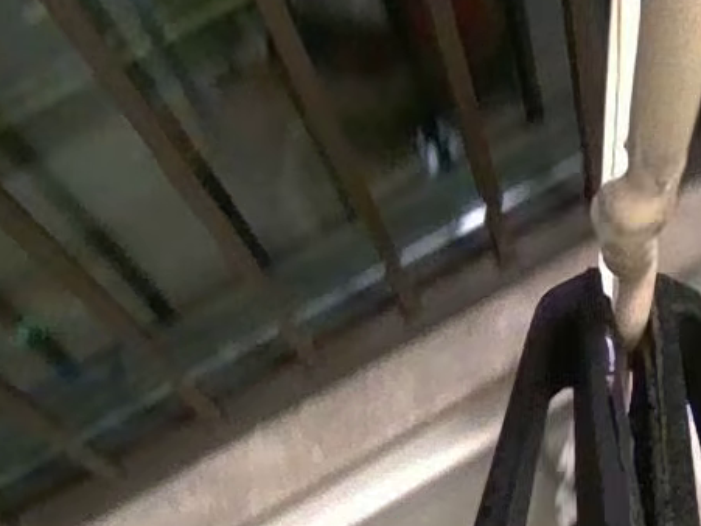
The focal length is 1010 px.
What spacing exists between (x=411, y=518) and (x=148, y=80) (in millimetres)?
798

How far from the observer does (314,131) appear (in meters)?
0.935

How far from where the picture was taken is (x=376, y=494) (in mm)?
1350

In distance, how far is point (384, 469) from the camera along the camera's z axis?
1.311 metres

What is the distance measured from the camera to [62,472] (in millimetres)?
1187

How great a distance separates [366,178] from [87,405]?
38.5cm

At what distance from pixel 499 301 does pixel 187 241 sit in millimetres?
414

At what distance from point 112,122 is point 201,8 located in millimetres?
119

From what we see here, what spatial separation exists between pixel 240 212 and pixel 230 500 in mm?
386

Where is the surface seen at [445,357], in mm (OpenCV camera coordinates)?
(114, 114, 1218)

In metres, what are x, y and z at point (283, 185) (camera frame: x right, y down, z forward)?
(-0.060, -0.071, 0.994)

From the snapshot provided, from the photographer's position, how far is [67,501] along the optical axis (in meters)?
1.193

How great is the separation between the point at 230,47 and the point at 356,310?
440mm

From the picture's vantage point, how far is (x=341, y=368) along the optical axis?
121.2 cm

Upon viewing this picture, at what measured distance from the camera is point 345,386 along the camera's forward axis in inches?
48.46

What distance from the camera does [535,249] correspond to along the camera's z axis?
1201 millimetres

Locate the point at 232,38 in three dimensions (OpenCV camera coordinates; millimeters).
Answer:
(-89, -175, 841)

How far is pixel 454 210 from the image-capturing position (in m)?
1.147
